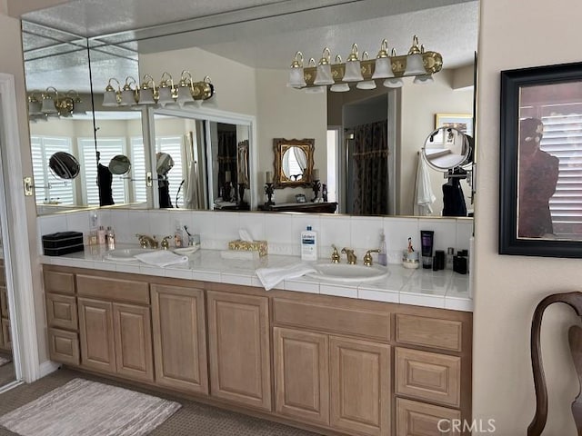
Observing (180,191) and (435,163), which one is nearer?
(435,163)

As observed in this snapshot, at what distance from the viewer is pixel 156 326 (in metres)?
2.72

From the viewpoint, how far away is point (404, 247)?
258cm

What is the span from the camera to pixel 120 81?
339 cm

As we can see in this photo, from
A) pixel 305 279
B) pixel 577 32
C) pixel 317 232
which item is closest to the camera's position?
pixel 577 32

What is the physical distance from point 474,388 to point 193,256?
1.82m

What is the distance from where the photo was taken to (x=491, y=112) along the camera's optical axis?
1.75m

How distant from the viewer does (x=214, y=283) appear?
8.25 feet

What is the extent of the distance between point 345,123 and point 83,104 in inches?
81.0

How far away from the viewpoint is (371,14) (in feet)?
8.31

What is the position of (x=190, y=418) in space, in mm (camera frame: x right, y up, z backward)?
(-578, -1153, -2613)

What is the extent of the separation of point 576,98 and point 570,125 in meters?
0.10

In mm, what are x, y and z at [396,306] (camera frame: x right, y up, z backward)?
(477, -403, -2064)

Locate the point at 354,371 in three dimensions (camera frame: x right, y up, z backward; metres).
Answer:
(0.30, -0.74, -2.19)

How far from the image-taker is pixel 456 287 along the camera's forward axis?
82.2 inches

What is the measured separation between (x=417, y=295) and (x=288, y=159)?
1250 mm

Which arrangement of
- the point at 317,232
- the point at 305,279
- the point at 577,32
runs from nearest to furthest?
the point at 577,32
the point at 305,279
the point at 317,232

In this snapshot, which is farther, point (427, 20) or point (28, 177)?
point (28, 177)

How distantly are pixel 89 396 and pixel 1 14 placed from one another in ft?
8.19

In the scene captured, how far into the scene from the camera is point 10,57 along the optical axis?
294cm

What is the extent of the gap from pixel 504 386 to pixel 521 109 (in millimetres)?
1099

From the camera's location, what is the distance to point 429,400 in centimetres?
203

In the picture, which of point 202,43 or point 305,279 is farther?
point 202,43
